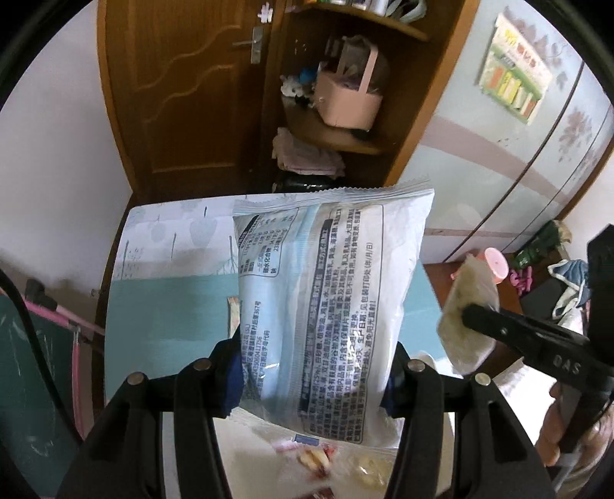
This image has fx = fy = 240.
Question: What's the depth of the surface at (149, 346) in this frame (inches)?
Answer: 12.0 inches

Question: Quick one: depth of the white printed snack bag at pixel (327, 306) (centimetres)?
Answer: 8.2 centimetres

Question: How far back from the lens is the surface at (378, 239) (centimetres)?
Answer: 8.7 centimetres

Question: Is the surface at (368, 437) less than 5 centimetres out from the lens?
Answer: Nope

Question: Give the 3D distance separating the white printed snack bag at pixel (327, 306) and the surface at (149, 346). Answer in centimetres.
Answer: 36.6 centimetres

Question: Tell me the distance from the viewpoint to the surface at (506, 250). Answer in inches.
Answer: 58.4 inches

